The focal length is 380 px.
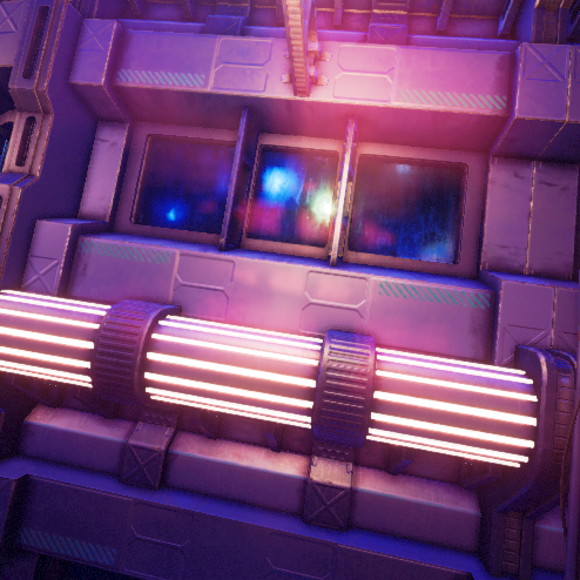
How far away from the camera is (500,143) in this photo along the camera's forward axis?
3.60 meters

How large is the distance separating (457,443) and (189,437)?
2625mm

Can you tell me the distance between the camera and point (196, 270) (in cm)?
375

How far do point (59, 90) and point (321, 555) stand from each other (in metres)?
5.13

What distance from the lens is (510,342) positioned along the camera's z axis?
319 centimetres

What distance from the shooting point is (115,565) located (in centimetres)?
372

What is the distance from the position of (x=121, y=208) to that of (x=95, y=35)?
6.08 feet

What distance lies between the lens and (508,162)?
3.77m

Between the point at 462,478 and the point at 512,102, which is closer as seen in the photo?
the point at 512,102

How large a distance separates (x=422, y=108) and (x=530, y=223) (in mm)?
1613

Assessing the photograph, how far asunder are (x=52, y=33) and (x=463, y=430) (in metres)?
5.23

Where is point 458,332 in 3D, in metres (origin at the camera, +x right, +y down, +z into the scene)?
(1.52, 0.37, 3.38)

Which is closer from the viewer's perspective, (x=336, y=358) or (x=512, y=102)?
(x=336, y=358)

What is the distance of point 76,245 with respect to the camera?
12.9 feet

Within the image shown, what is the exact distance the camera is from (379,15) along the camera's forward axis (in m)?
3.98

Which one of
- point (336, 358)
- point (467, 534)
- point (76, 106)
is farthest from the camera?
point (76, 106)

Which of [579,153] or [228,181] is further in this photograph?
[228,181]

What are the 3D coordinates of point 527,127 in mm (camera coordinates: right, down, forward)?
(2236, -1533, 3335)

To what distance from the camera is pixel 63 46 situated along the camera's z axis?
12.3 feet

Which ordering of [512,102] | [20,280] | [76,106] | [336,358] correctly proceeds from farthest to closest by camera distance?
[76,106] → [20,280] → [512,102] → [336,358]

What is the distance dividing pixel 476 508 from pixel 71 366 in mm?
3835

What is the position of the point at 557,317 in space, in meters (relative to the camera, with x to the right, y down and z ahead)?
(2.27, 0.22, 3.14)

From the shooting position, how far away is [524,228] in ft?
12.2
